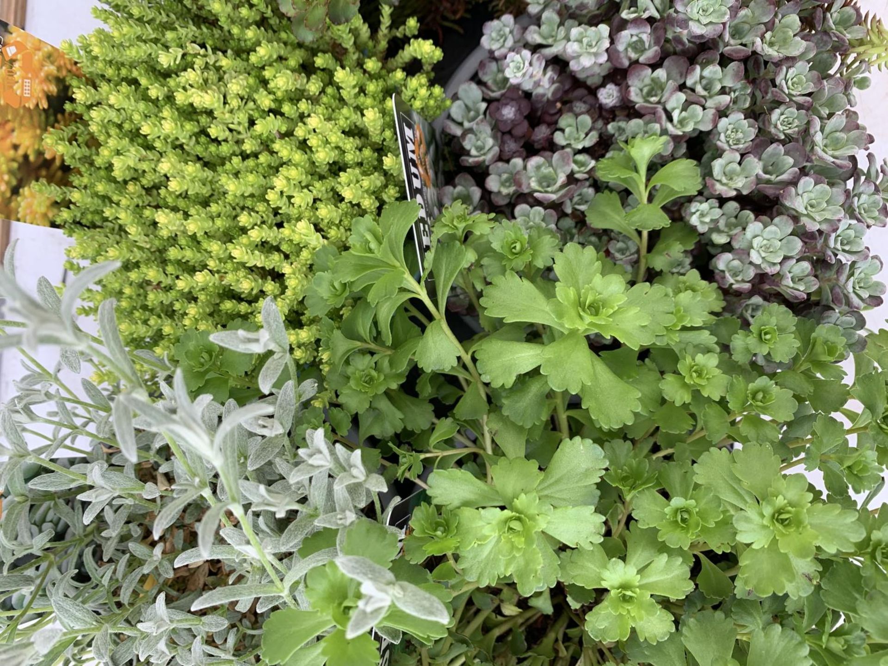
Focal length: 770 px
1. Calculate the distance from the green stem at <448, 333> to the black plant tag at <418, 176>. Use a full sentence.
A string stretched from the green stem at <448, 333> to the black plant tag at <418, 176> would measure 71mm.
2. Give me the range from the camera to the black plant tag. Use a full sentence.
The black plant tag sits 307mm from the camera.
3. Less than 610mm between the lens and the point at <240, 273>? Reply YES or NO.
YES
